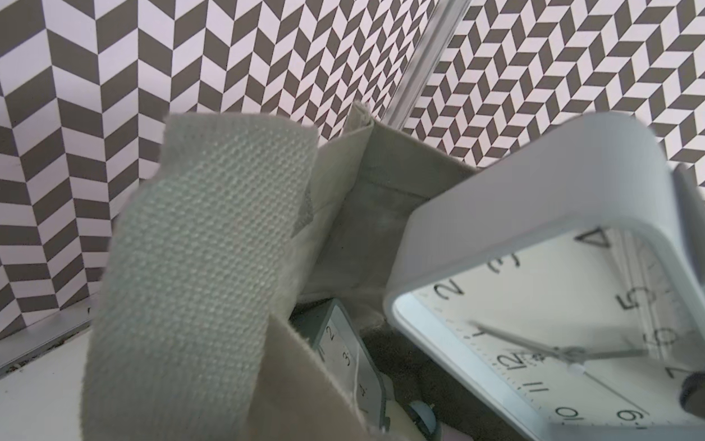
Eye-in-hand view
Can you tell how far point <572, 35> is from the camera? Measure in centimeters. 50.1 cm
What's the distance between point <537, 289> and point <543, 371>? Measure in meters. 0.054 m
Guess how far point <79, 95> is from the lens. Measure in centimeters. 24.2 cm
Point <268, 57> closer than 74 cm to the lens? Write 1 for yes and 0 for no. 1
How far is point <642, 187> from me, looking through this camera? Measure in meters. 0.090 m
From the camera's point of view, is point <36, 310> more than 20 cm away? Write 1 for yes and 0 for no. 1
